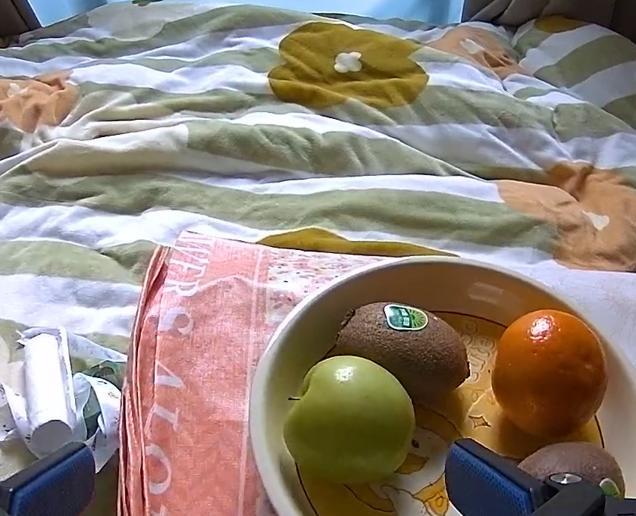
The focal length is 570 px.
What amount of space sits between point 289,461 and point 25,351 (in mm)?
398

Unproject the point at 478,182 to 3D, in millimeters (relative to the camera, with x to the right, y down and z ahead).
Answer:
(212, -101, 724)

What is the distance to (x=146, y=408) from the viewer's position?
26.2 centimetres

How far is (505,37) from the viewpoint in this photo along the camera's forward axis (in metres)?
1.185

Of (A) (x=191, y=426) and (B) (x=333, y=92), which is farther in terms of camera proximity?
(B) (x=333, y=92)

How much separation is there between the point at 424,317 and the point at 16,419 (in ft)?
1.270

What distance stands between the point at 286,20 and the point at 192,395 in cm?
89.2

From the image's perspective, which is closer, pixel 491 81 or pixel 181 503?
pixel 181 503

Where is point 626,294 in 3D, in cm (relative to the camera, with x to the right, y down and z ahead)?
(21.8, 2.0, 35.6)

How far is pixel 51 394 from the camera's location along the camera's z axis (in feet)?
1.494

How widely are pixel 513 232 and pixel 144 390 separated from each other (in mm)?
520

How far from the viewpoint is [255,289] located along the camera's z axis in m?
0.338

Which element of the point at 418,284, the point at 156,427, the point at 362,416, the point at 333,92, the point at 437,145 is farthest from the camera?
the point at 333,92

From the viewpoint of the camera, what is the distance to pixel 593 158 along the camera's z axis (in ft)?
2.643

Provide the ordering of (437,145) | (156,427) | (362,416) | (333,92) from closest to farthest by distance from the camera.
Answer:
1. (362,416)
2. (156,427)
3. (437,145)
4. (333,92)

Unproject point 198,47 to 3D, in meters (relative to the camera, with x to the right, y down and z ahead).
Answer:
(-0.214, -0.399, 0.994)

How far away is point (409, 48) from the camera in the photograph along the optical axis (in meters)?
0.911

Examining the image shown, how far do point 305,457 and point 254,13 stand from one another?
0.984 m

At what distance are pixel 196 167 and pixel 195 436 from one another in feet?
1.775

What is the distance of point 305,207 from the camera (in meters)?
0.703

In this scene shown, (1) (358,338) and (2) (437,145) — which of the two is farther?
(2) (437,145)

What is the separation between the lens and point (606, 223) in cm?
69.9

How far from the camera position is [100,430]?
16.87 inches
